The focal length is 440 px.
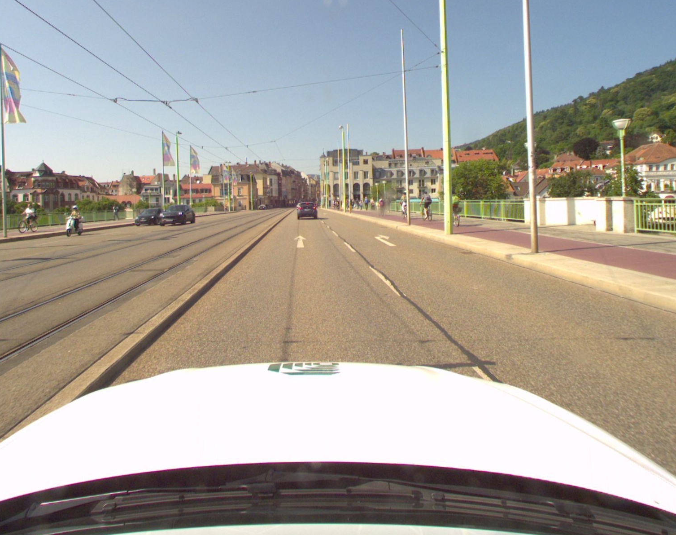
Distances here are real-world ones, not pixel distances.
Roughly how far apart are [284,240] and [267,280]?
336 inches

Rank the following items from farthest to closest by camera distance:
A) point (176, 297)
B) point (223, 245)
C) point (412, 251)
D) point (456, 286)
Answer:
point (223, 245)
point (412, 251)
point (456, 286)
point (176, 297)

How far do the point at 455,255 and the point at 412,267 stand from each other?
252cm

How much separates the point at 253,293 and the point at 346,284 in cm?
172

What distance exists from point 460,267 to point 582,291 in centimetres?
271

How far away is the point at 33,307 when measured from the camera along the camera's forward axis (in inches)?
239

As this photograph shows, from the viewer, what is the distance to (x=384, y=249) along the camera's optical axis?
13.6 m

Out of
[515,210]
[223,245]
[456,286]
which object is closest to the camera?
[456,286]

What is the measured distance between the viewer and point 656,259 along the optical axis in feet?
29.5

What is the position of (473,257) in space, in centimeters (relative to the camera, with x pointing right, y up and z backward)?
(340, 32, -1157)

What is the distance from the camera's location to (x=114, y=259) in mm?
11068

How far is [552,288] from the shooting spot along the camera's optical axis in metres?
7.70

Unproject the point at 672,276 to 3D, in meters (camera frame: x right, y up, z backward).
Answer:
(5.17, -0.08, -7.43)

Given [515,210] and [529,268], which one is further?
[515,210]

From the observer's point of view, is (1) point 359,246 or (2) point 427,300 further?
(1) point 359,246

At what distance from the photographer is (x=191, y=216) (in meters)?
34.1

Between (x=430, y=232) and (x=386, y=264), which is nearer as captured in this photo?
(x=386, y=264)

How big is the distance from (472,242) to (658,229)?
518 centimetres

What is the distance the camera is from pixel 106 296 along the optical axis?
6790mm

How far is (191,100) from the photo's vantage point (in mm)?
15076

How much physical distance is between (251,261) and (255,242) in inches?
174

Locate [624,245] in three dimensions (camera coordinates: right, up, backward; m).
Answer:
(6.78, 0.59, -11.15)

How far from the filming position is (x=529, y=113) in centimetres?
1016
